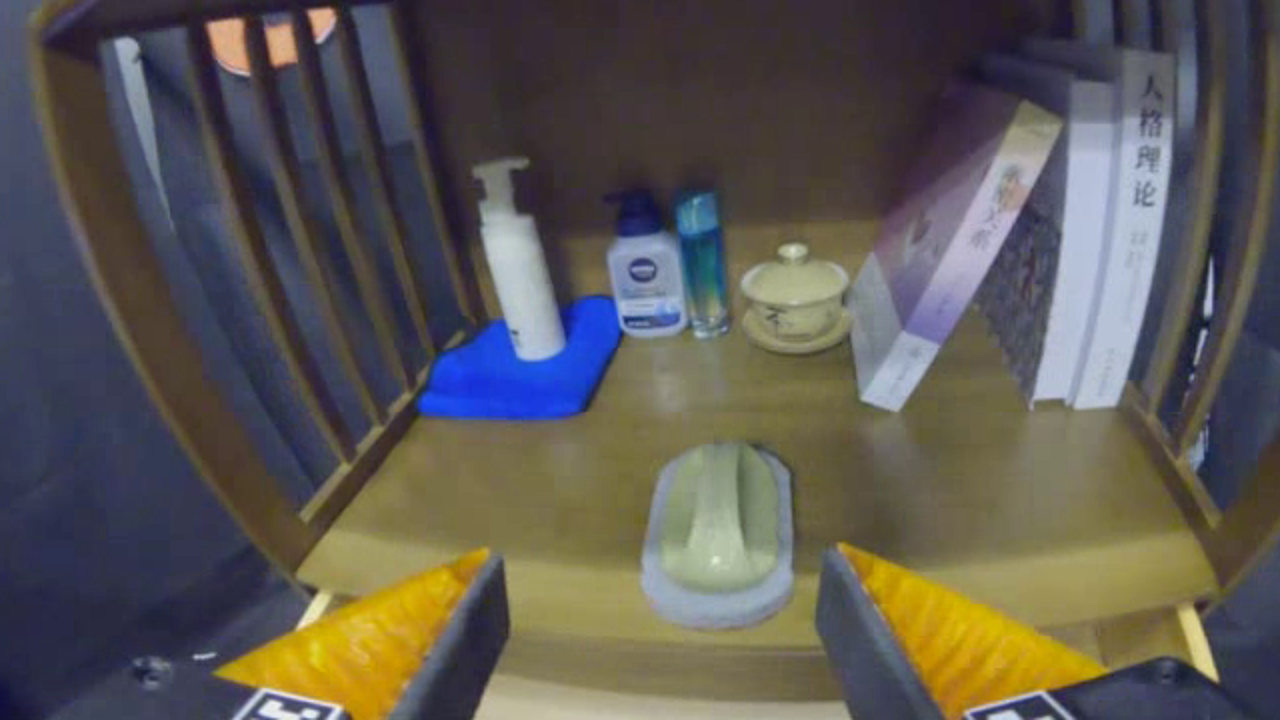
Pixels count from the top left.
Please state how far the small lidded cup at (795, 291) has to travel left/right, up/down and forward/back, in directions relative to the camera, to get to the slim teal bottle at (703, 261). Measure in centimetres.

left 6.6 cm, up 2.8 cm, forward 3.8 cm

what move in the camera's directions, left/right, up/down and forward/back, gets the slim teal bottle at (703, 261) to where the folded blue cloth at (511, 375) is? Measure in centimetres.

left 14.7 cm, down 10.1 cm, back 2.6 cm

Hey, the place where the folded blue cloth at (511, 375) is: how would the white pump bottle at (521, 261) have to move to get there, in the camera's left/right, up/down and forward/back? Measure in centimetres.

left 0.7 cm, down 10.0 cm, back 0.4 cm

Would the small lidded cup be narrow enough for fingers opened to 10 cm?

yes

